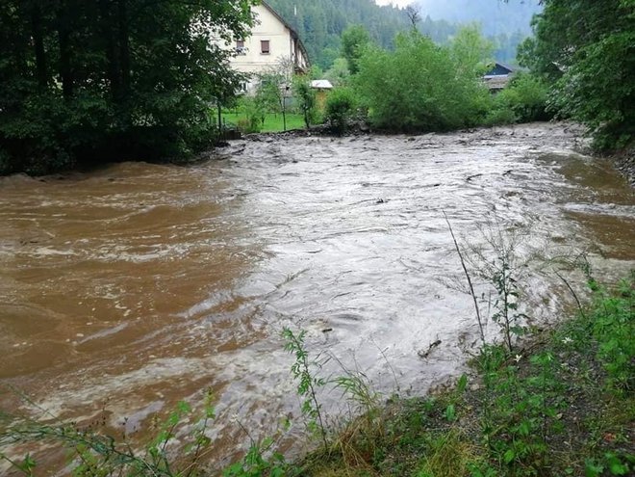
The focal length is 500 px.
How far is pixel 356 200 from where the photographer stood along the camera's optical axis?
10.6 metres

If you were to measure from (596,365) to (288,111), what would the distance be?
35043 millimetres

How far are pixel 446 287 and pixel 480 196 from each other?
5.46m

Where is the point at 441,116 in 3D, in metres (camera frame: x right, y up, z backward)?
(7.20, 7.12, -29.28)

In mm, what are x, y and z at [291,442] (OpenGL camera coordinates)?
(-165, -1273, -3137)

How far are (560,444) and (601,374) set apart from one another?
77cm

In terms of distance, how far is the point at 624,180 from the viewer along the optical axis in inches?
448

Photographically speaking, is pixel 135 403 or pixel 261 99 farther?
pixel 261 99

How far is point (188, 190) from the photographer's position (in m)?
12.2

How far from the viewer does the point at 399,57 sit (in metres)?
29.0

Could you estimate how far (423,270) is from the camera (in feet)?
20.3

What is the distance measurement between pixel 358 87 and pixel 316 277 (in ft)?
85.3

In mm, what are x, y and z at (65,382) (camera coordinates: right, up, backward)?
(-1907, -1086, -3809)

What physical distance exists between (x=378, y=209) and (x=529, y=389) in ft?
22.5

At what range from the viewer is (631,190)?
10.4m

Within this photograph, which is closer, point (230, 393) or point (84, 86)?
point (230, 393)

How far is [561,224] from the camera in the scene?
319 inches

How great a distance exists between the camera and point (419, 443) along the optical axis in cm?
268

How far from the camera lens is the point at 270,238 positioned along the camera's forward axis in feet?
25.5

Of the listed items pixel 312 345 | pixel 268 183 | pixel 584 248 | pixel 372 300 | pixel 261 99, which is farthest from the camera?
pixel 261 99

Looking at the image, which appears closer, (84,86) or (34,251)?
(34,251)

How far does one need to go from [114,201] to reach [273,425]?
8.85m

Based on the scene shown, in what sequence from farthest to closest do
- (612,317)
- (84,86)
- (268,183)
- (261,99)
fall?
(261,99) > (84,86) > (268,183) > (612,317)
